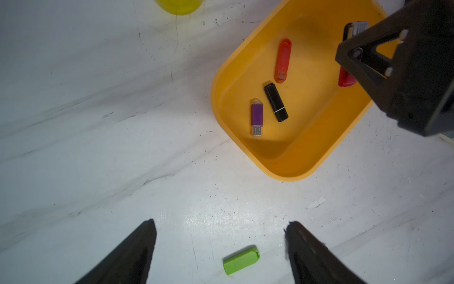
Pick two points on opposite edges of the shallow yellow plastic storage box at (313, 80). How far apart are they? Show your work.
Real span ≈ 16.3 cm
Edge pixels: (257, 28), (357, 121)
Span in the image = √((357 - 257)² + (121 - 28)²) = 137 px
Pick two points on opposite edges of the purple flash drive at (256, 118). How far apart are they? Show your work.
Real span ≈ 5.2 cm
Edge pixels: (256, 99), (256, 135)
Span in the image = 135 - 99 = 36 px
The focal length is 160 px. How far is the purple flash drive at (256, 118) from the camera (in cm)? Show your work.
Depth = focal length × real span / span in the image = 160 × 5.2 / 36 = 23.1 cm
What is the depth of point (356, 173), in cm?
27.4
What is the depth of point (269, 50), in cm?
25.1
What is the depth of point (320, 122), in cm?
25.2
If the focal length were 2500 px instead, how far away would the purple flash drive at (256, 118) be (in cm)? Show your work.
Depth = focal length × real span / span in the image = 2500 × 5.2 / 36 = 361.1 cm
